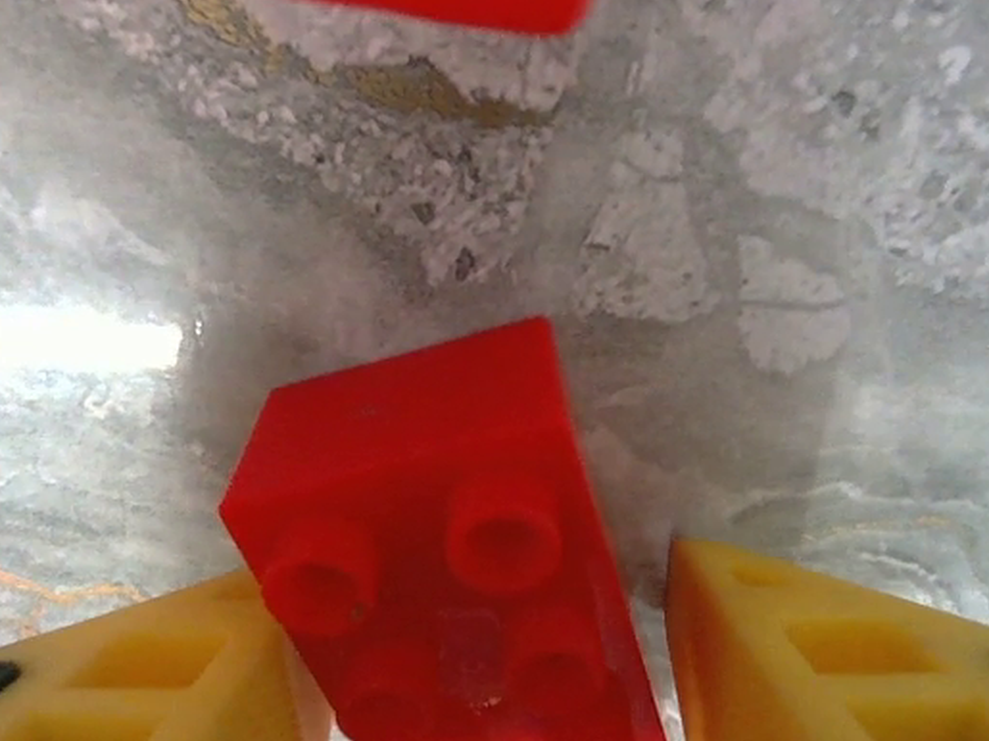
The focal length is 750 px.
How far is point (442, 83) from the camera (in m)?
0.07
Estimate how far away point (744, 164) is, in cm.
7.2
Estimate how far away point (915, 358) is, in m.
0.08
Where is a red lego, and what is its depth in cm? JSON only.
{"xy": [410, 515], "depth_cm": 6.5}
